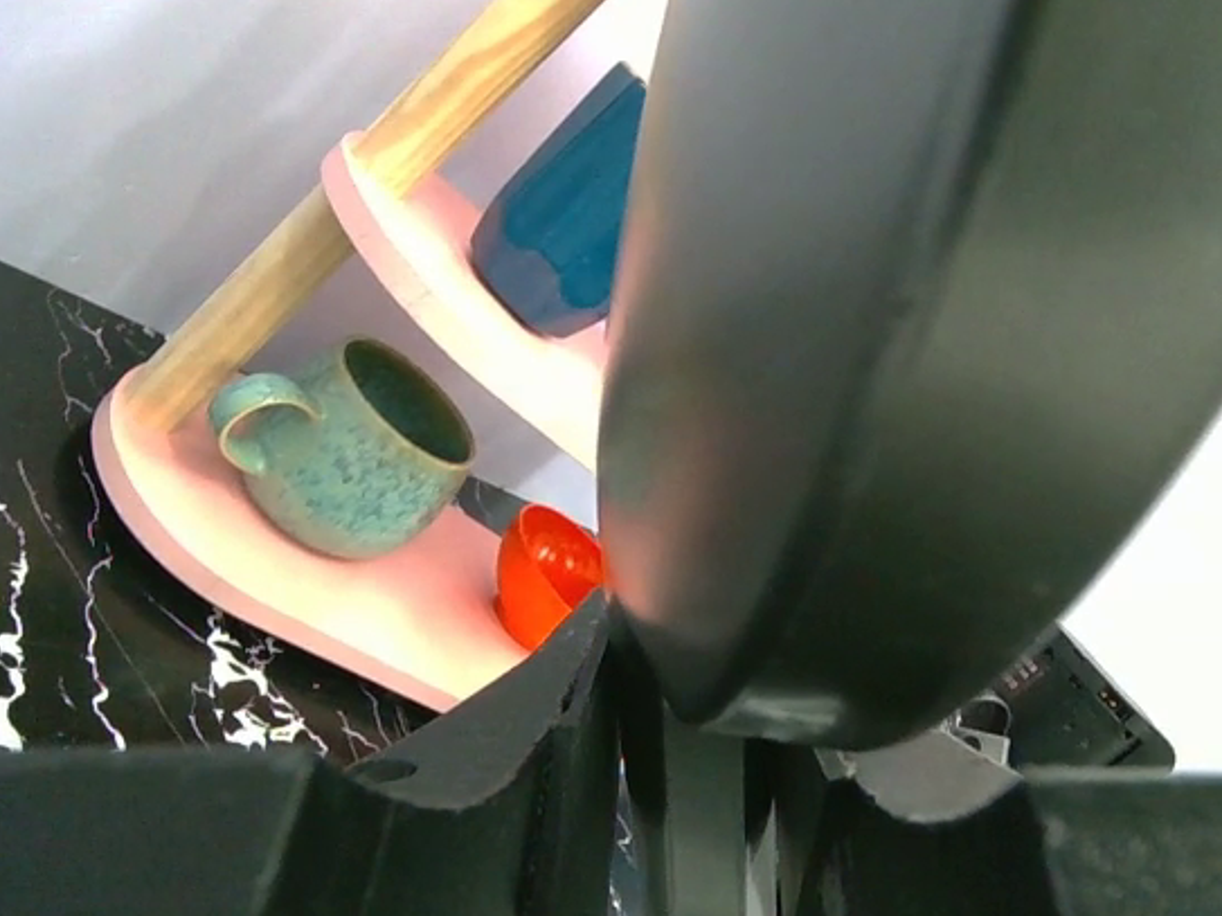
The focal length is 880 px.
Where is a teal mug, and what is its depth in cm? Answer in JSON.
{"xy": [352, 448], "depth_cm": 41.5}
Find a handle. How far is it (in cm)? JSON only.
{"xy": [253, 392], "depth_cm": 38.3}
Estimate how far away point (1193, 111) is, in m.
0.042
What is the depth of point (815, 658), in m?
0.065
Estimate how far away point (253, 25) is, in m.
0.420
